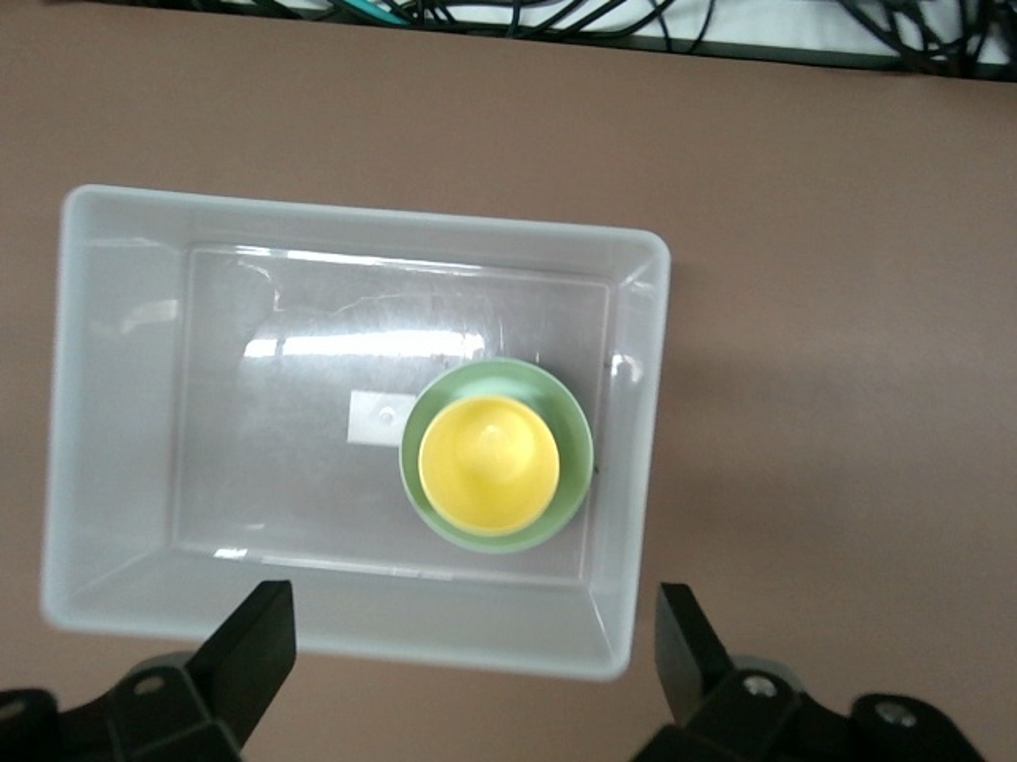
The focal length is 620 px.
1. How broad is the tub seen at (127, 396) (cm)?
32.1 cm
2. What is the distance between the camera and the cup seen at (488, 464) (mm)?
It's 342 mm away.
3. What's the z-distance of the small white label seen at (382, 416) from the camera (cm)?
Approximately 42.6 cm.
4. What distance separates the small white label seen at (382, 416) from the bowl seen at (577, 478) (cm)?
Roughly 14.5 cm in a straight line.
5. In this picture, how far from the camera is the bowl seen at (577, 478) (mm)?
Estimated at 372 mm.
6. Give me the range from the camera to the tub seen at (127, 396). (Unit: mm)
Its depth is about 380 mm.
